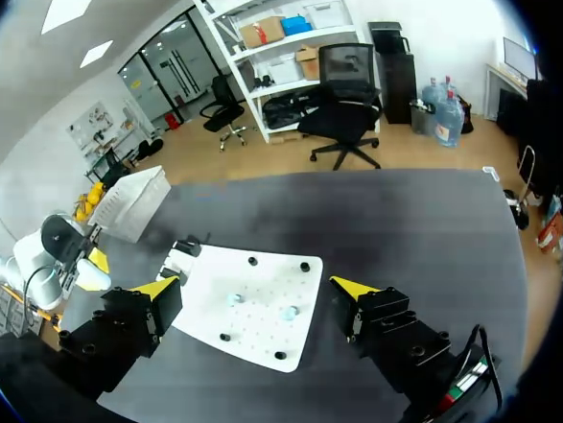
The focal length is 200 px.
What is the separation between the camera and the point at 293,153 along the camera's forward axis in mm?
1815

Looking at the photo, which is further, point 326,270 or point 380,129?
point 380,129

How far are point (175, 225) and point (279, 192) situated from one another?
0.853ft

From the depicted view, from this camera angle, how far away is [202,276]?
30.7 cm

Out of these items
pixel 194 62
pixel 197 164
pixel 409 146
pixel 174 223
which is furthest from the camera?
pixel 194 62

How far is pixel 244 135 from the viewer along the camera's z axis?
2415mm

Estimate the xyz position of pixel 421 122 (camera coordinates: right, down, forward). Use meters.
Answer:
(1.280, -0.783, 1.373)

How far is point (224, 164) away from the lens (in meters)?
2.08

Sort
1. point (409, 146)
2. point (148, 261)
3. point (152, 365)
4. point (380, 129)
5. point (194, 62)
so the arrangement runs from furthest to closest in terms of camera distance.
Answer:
point (194, 62)
point (380, 129)
point (409, 146)
point (148, 261)
point (152, 365)

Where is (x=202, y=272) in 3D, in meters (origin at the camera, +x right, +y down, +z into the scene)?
(-0.130, 0.104, 0.312)

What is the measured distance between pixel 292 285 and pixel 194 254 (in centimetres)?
18.2

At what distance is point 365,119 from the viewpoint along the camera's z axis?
113.1 centimetres

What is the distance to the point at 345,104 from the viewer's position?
4.473 ft

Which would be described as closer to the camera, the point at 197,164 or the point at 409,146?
the point at 409,146

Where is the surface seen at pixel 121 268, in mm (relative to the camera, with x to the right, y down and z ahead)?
(-418, 153, 398)

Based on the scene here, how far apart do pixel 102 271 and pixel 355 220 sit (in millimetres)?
366

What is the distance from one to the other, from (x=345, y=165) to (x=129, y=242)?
4.833ft

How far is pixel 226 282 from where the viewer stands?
0.946 feet

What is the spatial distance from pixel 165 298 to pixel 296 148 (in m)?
1.90

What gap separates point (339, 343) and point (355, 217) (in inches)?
7.35

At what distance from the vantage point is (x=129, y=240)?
0.44 meters

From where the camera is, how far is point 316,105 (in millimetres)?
1628

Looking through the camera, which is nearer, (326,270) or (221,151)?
(326,270)
